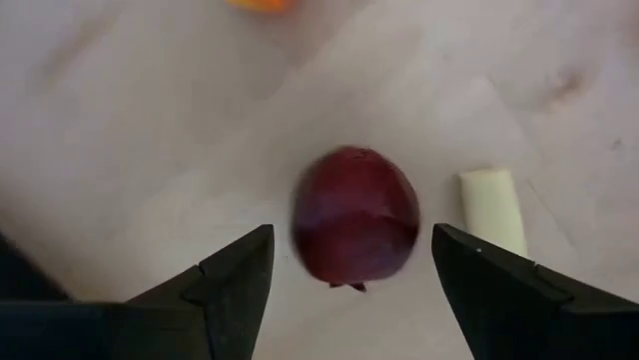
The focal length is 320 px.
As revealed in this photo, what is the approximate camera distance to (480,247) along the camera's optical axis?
0.081 metres

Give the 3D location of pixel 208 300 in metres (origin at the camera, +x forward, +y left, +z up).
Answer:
(0.060, 0.021, -0.022)

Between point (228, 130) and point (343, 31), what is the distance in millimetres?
60

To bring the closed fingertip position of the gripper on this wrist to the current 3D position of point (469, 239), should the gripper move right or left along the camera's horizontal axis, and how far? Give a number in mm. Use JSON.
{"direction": "right", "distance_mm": 30}

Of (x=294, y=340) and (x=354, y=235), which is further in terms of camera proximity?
(x=294, y=340)

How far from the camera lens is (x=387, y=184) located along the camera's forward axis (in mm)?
110

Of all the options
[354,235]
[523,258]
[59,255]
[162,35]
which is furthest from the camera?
[59,255]

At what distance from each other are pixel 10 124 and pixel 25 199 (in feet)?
0.106

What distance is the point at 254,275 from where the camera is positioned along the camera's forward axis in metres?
0.083

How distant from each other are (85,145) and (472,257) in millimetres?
152

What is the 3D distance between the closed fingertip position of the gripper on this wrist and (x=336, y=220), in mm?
10

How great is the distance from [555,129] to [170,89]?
0.157m

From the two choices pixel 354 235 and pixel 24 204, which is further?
pixel 24 204

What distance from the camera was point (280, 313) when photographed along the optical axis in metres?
0.150

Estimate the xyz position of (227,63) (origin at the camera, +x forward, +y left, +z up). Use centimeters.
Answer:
(12.7, 3.7, 4.7)

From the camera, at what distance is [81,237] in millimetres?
144

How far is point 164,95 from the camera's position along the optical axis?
13.0 centimetres

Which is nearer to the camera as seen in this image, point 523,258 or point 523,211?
point 523,258

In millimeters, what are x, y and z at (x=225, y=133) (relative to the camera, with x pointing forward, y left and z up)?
(133, 40, 20)

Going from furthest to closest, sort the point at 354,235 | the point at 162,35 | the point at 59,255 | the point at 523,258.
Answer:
the point at 59,255 > the point at 162,35 > the point at 354,235 > the point at 523,258

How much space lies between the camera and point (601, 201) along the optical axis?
13.6 cm

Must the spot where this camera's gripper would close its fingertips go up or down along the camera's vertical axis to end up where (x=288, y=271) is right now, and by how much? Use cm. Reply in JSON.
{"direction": "down", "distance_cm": 2.1}

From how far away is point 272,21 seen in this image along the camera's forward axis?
12.4 cm

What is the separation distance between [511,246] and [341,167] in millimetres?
76

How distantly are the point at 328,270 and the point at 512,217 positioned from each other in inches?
3.00

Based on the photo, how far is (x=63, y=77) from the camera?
0.426 ft

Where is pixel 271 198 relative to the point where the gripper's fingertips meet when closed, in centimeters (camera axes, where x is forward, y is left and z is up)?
(2.9, 3.2, 1.2)
